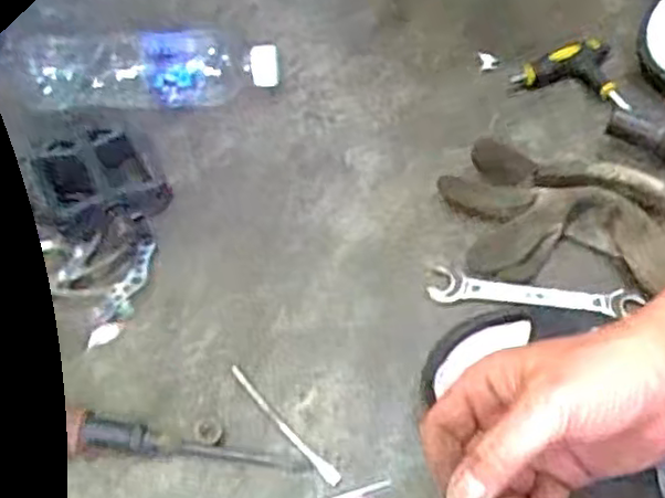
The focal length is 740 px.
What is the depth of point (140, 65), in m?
0.594
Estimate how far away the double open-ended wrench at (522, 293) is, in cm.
52.9
